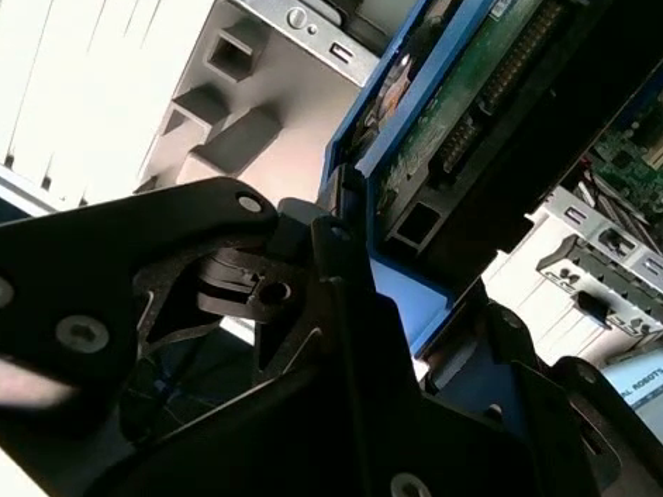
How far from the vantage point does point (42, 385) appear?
0.215ft

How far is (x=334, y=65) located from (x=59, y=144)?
35.6cm

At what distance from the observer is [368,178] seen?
6.02 inches

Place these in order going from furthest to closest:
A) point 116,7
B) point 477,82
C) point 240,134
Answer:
point 116,7
point 240,134
point 477,82

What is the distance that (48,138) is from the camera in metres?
0.527

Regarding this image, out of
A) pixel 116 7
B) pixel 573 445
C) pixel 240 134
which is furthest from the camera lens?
pixel 116 7

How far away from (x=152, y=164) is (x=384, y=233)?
1.397ft

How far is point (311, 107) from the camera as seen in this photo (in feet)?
1.508

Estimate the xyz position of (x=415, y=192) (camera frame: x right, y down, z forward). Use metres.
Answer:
(0.019, -0.013, 0.125)

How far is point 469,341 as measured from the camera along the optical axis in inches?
4.97

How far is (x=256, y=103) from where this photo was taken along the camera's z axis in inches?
18.35

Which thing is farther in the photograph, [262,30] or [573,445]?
[262,30]

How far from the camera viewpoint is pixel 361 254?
0.113m

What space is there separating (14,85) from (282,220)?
0.496 metres

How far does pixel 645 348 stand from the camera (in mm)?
490

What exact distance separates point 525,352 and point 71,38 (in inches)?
19.19

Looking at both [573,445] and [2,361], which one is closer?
[2,361]

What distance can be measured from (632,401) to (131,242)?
0.533 m

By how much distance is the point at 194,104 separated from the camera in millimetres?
450

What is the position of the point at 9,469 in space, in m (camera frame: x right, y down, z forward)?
(-0.037, 0.026, 0.065)

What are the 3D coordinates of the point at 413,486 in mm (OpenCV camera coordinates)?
(10, 30, 69)

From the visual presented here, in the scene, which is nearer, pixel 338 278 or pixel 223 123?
pixel 338 278
